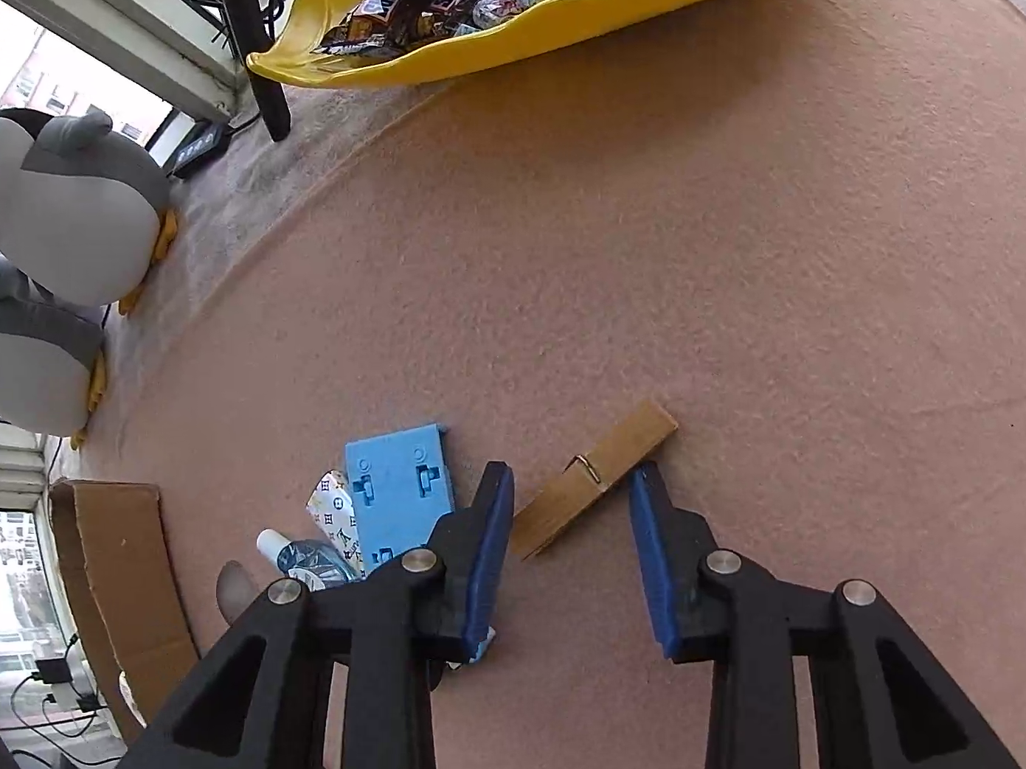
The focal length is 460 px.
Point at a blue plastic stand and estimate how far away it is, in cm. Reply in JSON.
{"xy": [399, 488], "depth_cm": 13.3}
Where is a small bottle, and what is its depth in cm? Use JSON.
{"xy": [303, 558], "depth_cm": 13.6}
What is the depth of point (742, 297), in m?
0.127
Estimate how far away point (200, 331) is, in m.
0.193
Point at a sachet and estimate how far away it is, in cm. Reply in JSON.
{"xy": [333, 503], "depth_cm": 14.0}
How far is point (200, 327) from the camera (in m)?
0.193
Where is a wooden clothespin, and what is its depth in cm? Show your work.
Position in the image: (605, 473)
Endpoints: (570, 461), (602, 497)
Size in the image = sqrt((602 - 570)**2 + (497 - 461)**2) = 48 px
Actual size ~ 1.3 cm
Distance = focal length * actual size / size in the image = 460 * 1.3 / 48 = 12.5 cm
